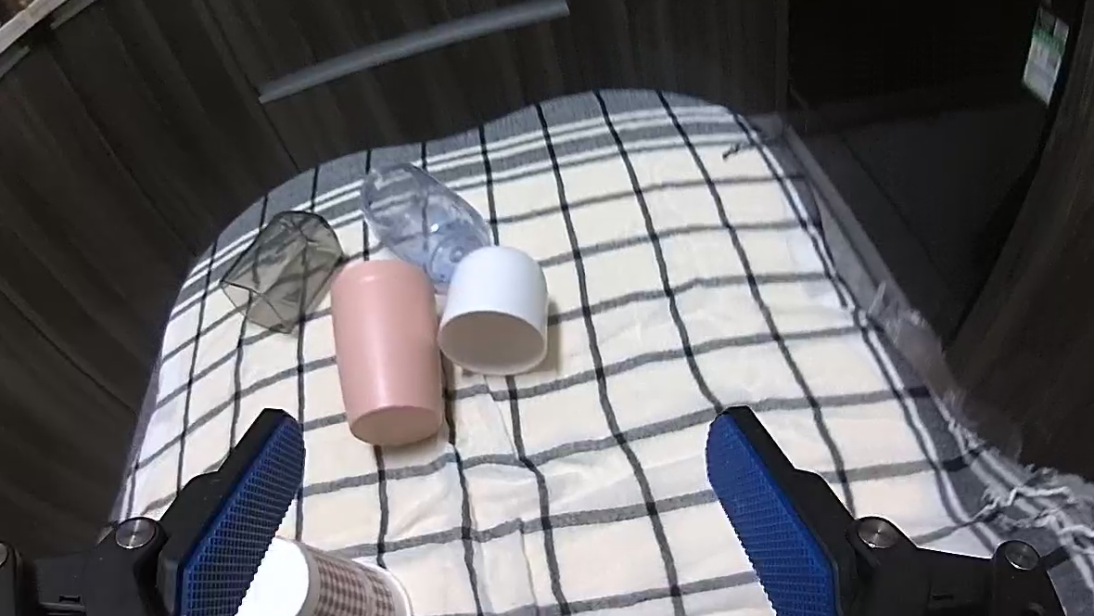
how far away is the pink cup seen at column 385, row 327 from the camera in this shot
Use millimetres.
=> 344
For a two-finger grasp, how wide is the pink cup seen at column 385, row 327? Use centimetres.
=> 7
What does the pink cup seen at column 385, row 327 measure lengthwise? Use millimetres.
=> 119
